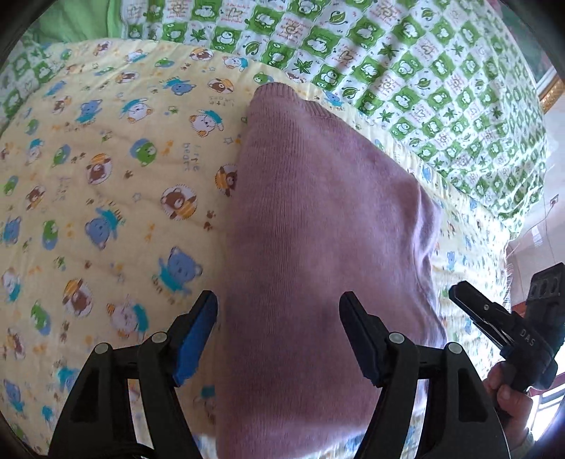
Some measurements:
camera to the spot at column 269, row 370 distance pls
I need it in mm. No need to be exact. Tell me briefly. 102 millimetres from the camera.
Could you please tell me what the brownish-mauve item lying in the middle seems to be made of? Soft fabric
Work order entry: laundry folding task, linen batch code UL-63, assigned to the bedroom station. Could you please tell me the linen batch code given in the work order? UL-63
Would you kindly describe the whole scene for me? A brownish-mauve cloth is spread out on a pale yellow fabric covered in small cartoon characters. Behind it is a green and white patterned fabric, and black gripper fingers reach in from the bottom and the right. Part of a person's hand can be seen at the right edge.
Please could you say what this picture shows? Black gripper fingers are positioned around a brownish-mauve cloth lying on a cartoon-print fabric.
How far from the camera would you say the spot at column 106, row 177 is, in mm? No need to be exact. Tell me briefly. Close to 145 millimetres.
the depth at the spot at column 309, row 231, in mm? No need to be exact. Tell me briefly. 132 millimetres.
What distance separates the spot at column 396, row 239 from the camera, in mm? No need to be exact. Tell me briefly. I'd say 191 millimetres.
